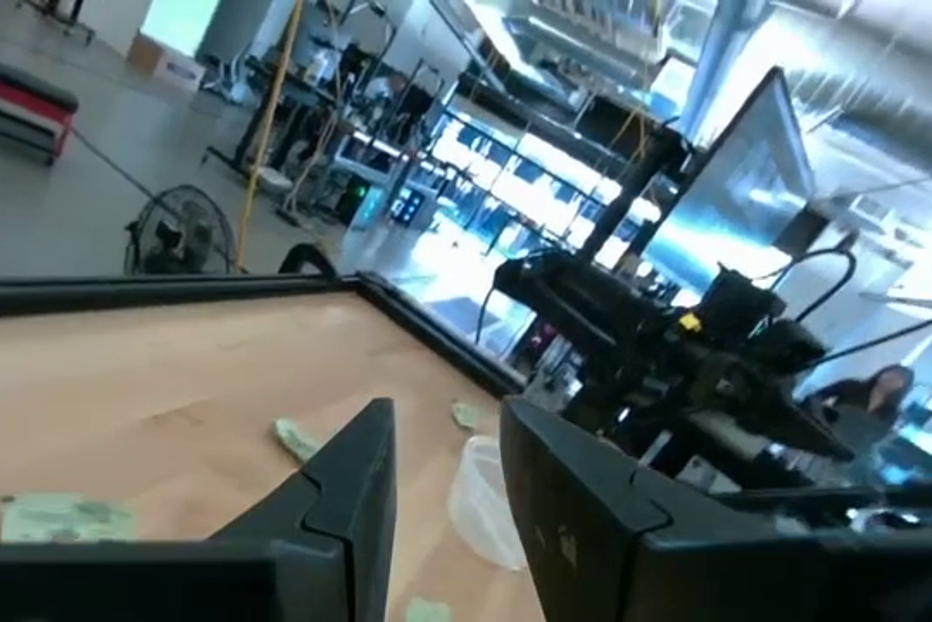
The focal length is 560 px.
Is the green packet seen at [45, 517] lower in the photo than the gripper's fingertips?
yes
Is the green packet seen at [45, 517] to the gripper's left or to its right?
left
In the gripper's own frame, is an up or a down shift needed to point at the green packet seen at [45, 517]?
down
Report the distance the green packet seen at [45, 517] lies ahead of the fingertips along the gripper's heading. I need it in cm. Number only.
11.1
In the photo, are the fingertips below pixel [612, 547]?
no
